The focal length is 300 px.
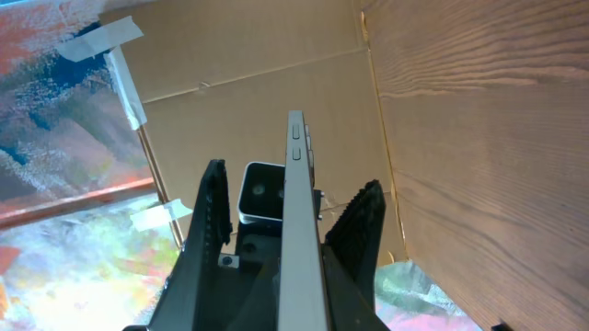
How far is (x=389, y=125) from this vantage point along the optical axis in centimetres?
74.5

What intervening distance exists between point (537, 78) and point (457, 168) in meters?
0.21

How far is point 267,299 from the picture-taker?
6.7 centimetres

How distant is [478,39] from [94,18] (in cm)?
77.2

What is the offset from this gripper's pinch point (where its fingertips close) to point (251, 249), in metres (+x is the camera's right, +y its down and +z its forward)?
(-0.024, 0.017, 0.087)

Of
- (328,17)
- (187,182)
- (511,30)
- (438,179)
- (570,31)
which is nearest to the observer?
(570,31)

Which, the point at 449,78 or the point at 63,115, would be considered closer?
the point at 449,78

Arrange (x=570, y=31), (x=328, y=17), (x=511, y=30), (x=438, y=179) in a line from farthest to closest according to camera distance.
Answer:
(x=328, y=17)
(x=438, y=179)
(x=511, y=30)
(x=570, y=31)

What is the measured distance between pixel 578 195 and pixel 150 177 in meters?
0.79

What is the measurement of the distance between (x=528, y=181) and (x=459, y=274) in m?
0.30

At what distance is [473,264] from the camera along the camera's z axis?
529 millimetres

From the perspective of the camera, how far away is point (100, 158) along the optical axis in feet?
2.42

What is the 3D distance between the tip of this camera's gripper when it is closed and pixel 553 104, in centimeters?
35.9

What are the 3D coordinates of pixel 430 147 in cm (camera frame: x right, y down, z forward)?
(26.7, -3.2, 57.5)

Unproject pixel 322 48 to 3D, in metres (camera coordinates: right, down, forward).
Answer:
(0.074, -0.280, 0.721)

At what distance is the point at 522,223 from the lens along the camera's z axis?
39.0 cm

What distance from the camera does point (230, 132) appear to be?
2.448ft

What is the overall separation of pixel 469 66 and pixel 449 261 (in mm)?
403

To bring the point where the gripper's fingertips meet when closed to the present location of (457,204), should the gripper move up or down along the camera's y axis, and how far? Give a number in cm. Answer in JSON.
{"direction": "down", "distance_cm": 3.8}

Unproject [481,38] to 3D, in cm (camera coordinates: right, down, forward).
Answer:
(24.4, -16.2, 37.9)

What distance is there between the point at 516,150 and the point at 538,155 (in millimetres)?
31

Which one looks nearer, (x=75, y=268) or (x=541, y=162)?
(x=541, y=162)

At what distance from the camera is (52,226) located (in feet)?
2.49

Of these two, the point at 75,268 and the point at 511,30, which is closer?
the point at 511,30

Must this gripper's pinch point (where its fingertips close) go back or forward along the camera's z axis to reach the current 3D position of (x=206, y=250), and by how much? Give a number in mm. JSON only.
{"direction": "forward", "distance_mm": 21}

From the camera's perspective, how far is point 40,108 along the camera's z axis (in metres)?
0.71

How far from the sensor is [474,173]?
0.46m
